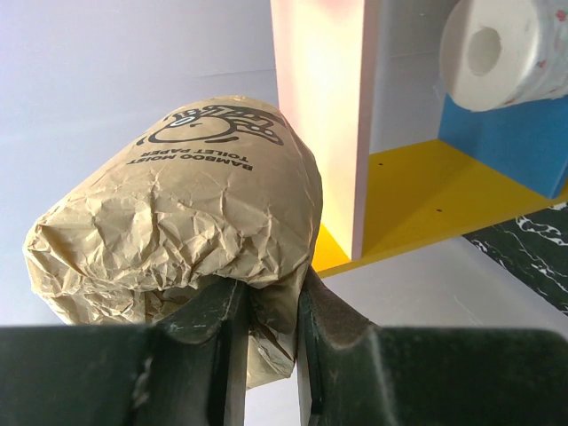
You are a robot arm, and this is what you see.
Should a rope on the blue board at 519,139 be pulled leftwards to centre it in the frame?
Options: no | yes
yes
After a vertical flip (top swapped with bottom), which half of the image would the white roll at 503,52 be in, left or right?
Options: right | left
right
